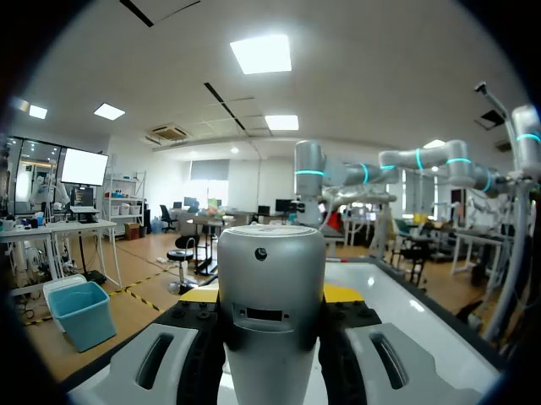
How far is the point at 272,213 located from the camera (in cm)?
487.8

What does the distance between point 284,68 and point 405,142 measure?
3.213 meters

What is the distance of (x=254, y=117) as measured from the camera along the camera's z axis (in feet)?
10.026

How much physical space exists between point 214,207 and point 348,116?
2.682 metres

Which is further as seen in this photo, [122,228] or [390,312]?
[122,228]

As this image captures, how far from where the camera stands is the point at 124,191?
3461mm

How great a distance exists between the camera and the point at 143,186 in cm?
386.0

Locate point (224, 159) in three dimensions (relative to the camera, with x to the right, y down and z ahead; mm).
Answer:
(-1515, -1474, 5112)

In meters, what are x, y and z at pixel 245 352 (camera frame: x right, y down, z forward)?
(-0.014, 0.070, 0.065)

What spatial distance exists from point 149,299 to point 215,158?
4.572 meters

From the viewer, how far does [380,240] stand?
6.774ft

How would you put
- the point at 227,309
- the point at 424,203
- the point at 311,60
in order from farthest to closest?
the point at 424,203 > the point at 311,60 > the point at 227,309

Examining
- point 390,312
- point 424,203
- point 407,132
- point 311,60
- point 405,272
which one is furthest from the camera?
point 424,203

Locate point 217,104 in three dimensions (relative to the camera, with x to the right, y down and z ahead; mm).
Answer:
(-945, -1734, 2494)

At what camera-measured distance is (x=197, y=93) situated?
209.9 centimetres

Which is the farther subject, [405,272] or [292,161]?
[292,161]

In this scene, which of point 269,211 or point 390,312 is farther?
point 269,211

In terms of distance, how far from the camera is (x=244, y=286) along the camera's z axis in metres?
0.069

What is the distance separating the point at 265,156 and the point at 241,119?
2019 mm

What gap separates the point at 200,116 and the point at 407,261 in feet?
15.617

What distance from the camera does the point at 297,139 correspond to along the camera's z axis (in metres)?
3.901

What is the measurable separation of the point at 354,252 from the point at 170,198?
550.6cm

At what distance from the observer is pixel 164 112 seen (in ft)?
8.160
